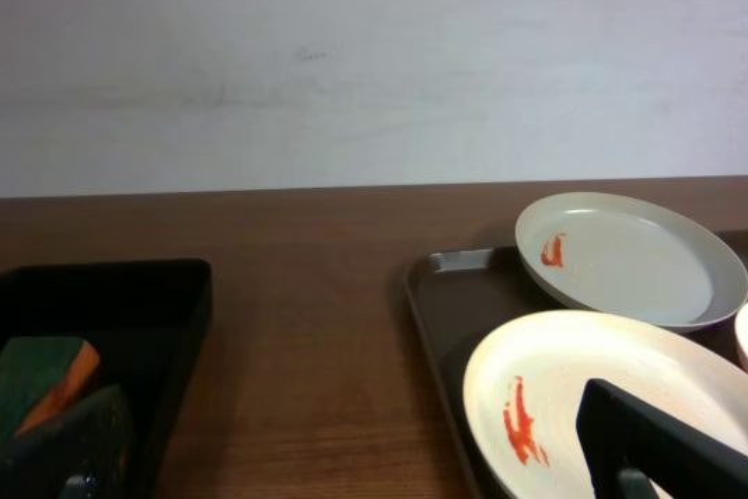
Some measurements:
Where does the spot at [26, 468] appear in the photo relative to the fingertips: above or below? Below
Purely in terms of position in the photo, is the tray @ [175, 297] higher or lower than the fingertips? Higher
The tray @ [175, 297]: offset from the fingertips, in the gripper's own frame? 156 mm left, 136 mm down, 258 mm forward
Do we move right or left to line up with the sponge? Left
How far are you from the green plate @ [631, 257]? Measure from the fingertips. 421 mm
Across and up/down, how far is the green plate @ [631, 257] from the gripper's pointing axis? 257 mm right, 123 mm down
